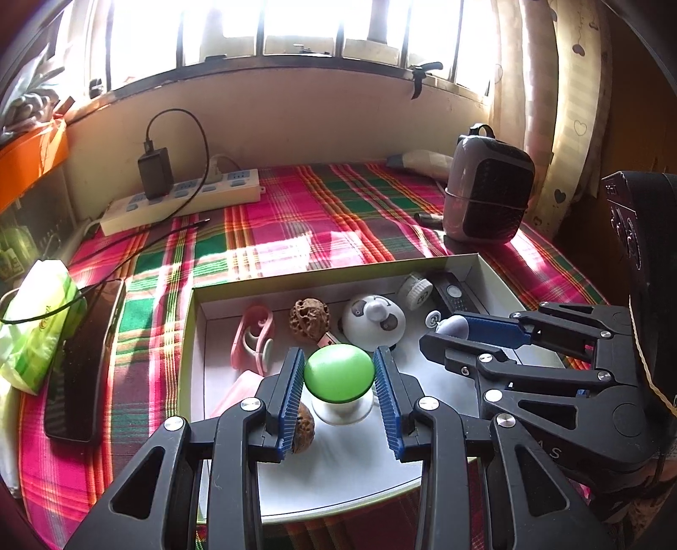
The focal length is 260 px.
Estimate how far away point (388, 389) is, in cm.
8.7
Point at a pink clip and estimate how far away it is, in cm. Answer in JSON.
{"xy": [252, 342], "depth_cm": 15.6}
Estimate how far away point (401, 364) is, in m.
0.169
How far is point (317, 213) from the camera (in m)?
0.313
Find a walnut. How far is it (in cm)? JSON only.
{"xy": [309, 316], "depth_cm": 16.1}
